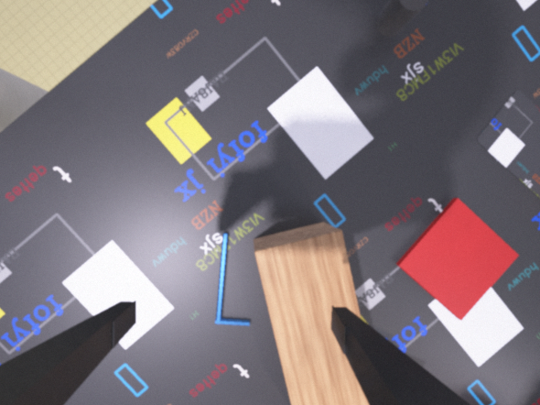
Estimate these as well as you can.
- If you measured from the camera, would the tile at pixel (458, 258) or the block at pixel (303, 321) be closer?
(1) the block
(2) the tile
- 1
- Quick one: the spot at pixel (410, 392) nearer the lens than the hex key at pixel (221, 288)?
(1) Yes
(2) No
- 1
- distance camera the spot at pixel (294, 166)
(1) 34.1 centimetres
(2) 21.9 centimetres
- 2
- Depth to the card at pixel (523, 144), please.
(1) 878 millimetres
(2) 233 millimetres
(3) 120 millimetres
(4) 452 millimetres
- 2
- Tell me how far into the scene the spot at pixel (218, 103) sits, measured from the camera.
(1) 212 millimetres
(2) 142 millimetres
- 1
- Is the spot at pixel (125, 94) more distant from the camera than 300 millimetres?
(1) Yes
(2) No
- 2
